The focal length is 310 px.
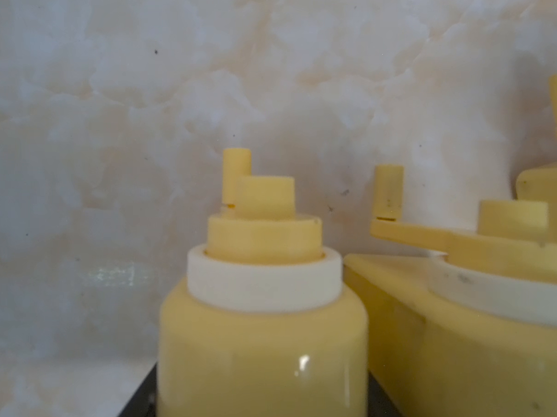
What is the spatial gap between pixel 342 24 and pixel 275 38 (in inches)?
1.22

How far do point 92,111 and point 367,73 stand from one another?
120 millimetres

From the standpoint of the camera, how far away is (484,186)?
0.489 feet

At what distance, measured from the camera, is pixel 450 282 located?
0.256 ft

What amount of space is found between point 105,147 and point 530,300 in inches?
5.63

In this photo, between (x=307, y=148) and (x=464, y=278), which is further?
(x=307, y=148)

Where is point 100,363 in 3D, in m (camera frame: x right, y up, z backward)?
(-0.076, -0.061, -0.130)

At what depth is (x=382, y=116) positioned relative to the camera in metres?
0.14

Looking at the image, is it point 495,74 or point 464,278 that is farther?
point 495,74

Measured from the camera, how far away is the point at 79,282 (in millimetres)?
127

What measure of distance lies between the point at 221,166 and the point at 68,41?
79 mm

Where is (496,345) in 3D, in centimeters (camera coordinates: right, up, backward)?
(4.3, -2.5, -6.5)

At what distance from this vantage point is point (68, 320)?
127 mm

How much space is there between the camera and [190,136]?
0.13 m

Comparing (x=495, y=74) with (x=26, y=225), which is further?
(x=495, y=74)

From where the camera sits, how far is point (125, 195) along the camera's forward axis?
0.13 metres

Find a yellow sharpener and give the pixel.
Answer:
(260, 353)

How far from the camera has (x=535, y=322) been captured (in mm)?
66
